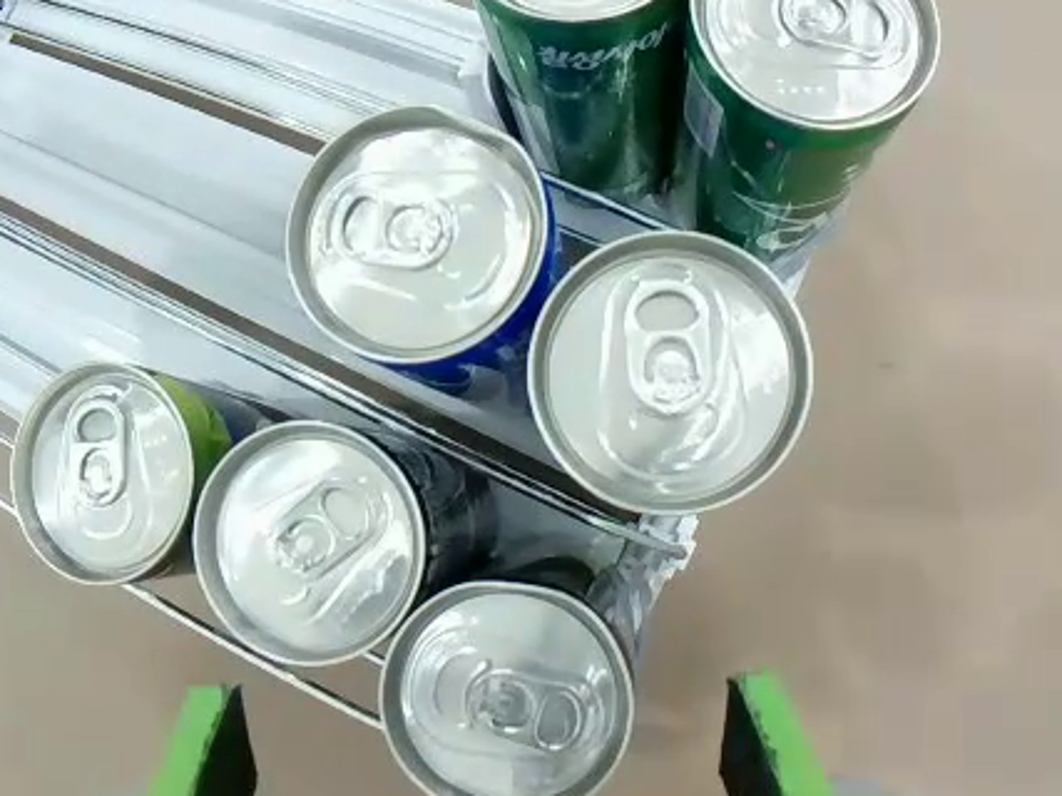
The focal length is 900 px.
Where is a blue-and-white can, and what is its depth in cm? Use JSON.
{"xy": [421, 235], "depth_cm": 16.8}
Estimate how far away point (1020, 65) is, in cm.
28.4
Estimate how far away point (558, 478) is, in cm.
29.5
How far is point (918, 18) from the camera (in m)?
0.16
